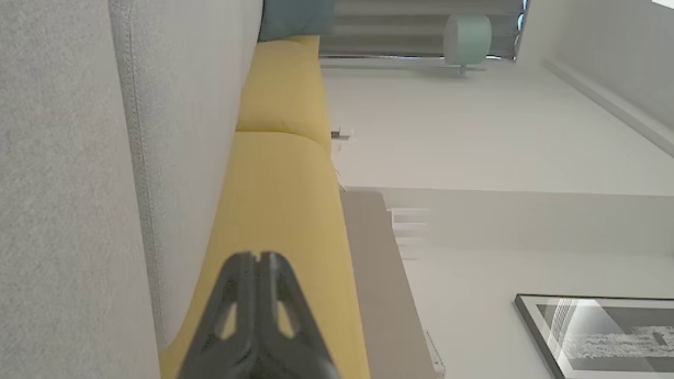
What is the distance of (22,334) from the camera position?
0.224m

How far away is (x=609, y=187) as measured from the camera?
7.652ft

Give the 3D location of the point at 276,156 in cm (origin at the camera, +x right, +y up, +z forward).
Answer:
(-18.5, 9.9, 159.7)

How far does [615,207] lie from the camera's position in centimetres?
231.0

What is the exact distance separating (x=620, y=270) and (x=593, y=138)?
776mm

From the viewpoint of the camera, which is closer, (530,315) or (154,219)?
(154,219)

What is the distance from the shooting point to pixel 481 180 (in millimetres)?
2288

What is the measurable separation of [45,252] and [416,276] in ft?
6.444

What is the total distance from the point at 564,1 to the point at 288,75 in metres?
2.444

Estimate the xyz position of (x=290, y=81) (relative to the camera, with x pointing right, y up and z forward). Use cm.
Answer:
(-19.7, 44.1, 221.7)

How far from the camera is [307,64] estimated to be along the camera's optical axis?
2.508 meters

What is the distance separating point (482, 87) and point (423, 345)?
2.420 metres

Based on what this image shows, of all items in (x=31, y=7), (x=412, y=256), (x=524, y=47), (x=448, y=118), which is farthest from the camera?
(x=524, y=47)

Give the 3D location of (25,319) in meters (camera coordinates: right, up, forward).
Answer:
(-0.144, -0.060, 0.227)

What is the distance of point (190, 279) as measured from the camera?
81.6cm

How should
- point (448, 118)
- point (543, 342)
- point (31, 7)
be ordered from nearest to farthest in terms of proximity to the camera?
point (31, 7)
point (543, 342)
point (448, 118)

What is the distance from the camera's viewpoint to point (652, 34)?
3072 mm

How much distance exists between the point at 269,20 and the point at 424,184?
46.43 inches

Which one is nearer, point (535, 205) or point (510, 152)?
point (535, 205)

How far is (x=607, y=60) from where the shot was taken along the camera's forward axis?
135.09 inches

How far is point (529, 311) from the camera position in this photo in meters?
1.981

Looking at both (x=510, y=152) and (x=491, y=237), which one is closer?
(x=491, y=237)

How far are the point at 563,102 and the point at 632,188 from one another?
1.086 m
